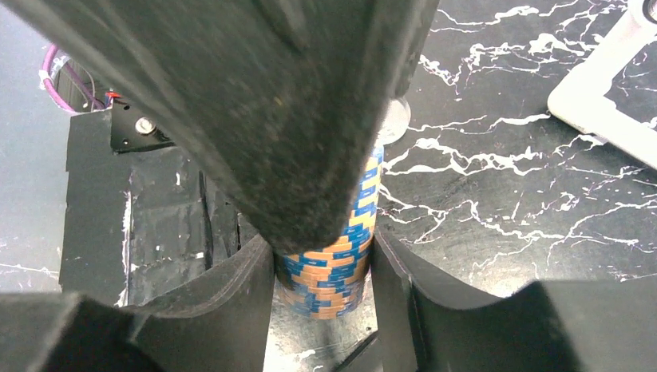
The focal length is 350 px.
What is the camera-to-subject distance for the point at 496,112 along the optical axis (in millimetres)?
343

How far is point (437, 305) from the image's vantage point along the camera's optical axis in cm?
6.3

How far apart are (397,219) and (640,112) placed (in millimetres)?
274

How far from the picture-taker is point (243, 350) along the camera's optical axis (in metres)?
0.09

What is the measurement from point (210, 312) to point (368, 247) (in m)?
0.08

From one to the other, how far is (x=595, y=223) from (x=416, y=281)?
0.30m

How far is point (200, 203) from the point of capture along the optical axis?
1.024ft

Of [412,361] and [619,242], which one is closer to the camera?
[412,361]

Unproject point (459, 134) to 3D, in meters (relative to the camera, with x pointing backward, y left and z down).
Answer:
(-0.333, -0.126, -0.049)

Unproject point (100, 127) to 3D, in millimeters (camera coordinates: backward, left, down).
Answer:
(-340, 225, -58)

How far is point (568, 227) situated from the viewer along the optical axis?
292 millimetres

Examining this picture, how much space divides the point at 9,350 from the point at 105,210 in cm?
32.1

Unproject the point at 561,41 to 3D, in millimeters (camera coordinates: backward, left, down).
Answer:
(-381, -259, -160)

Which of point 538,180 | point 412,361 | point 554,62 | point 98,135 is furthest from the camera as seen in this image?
point 554,62

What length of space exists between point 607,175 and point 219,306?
37.0cm

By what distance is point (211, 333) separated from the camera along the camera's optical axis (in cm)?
6.4

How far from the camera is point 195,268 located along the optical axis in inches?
11.27

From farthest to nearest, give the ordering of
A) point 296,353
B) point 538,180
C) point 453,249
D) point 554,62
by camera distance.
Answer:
point 554,62 → point 538,180 → point 453,249 → point 296,353

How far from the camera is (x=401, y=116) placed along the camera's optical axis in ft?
1.11

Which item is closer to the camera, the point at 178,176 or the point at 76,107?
the point at 178,176

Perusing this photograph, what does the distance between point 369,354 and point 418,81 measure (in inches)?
10.40

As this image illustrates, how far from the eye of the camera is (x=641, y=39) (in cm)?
24.8

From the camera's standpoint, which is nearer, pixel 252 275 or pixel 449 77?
pixel 252 275
